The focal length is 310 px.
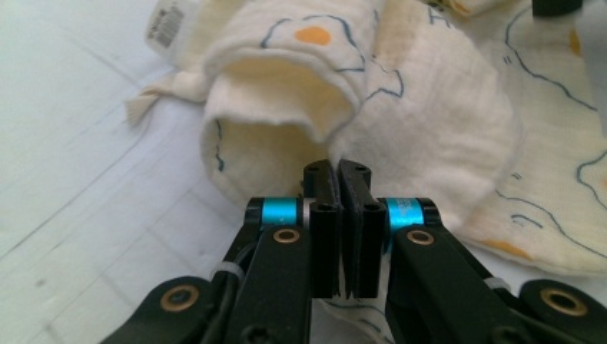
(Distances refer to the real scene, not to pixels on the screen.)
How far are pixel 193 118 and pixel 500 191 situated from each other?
0.126m

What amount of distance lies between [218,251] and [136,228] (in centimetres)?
3.2

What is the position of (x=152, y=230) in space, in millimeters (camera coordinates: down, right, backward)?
(21, -55, -113)

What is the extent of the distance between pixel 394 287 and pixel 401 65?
0.221ft

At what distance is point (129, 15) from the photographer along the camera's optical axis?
0.180 m

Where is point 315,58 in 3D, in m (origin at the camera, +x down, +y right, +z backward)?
(-0.030, 0.003, -0.082)

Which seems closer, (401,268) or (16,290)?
(401,268)

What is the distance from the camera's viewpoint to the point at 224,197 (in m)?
0.118

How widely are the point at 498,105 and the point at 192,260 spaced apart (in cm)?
11.5

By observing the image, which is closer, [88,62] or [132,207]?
[132,207]

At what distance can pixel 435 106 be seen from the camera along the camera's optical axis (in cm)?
9.7

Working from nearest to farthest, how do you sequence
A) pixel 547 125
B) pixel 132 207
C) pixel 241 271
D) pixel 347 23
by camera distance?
pixel 241 271, pixel 347 23, pixel 132 207, pixel 547 125

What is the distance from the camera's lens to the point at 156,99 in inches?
5.73

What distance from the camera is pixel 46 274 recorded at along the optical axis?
0.343ft

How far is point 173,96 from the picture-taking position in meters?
0.146

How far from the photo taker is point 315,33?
0.084m

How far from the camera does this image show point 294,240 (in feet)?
0.221

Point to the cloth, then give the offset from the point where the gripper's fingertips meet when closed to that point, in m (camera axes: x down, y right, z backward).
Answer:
[428,129], offset (-0.021, 0.029, 0.017)
